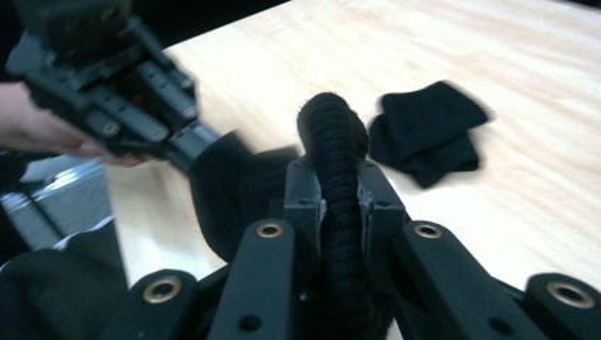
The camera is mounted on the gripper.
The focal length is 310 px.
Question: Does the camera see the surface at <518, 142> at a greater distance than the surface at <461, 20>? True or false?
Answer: false

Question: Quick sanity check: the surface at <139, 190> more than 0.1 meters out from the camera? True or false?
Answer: true

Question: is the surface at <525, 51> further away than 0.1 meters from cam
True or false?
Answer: true

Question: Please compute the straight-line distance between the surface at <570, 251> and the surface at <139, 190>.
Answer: 0.340 meters

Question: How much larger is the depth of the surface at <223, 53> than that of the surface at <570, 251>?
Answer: 0.234 meters

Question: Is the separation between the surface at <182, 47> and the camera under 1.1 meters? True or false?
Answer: true

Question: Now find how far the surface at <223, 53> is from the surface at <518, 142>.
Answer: 0.372 meters

